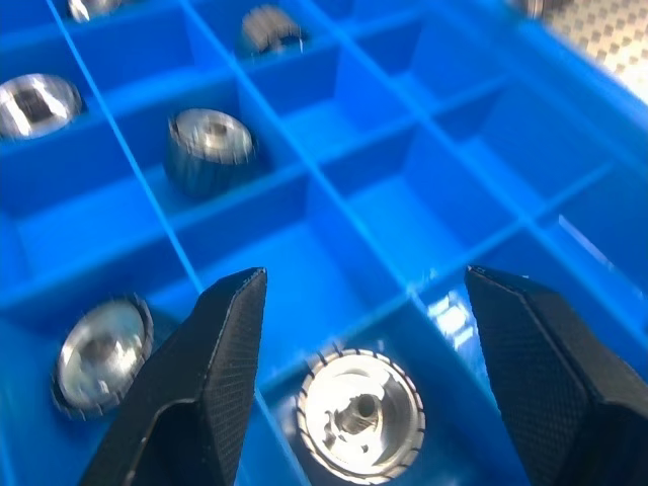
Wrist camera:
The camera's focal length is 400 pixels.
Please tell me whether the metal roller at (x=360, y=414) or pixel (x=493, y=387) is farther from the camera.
the metal roller at (x=360, y=414)
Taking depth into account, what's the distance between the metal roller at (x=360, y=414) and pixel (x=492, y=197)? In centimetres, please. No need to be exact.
roughly 9 cm
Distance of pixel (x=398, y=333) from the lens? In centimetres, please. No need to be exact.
roughly 13 cm
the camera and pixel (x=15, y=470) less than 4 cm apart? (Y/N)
N
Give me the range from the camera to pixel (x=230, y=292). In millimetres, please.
roughly 83 mm
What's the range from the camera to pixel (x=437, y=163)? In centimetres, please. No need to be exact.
roughly 16 cm
